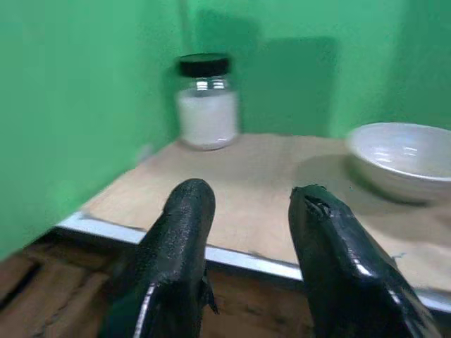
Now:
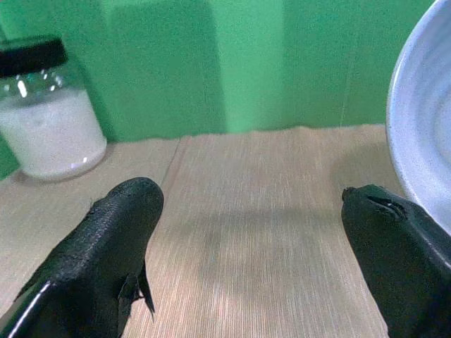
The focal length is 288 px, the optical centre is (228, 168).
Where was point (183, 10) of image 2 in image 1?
[318, 47]
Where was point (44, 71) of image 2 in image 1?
[221, 76]
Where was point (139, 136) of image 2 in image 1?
[260, 130]
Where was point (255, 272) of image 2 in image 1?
hidden
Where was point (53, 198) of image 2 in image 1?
[204, 157]
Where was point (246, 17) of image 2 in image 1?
[363, 57]
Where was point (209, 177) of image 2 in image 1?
[313, 164]
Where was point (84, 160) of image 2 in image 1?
[225, 138]
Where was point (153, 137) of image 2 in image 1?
[271, 133]
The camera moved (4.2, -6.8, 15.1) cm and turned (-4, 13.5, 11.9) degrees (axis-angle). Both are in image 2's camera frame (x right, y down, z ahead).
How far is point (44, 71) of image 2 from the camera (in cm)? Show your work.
Match in image 1: (221, 76)
Lens distortion: small
Corrected for the turn = (221, 76) rotated by (4, -13.5, -11.9) degrees = (128, 60)
Disparity in x = 128 − 44 = 84 px
Pixels from centre = 128 − 228 = -100 px
Depth = (focal length × move right − pixels from centre × move ahead) / disparity = (288 × 4.2 − (-100) × 15.1) / 84 = (1209.6 − (-1510)) / 84 = 2719.6 / 84 = 32.4 cm
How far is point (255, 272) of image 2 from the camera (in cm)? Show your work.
Match in image 1: hidden, so can't triangulate
Depth ≈ 23.5 cm
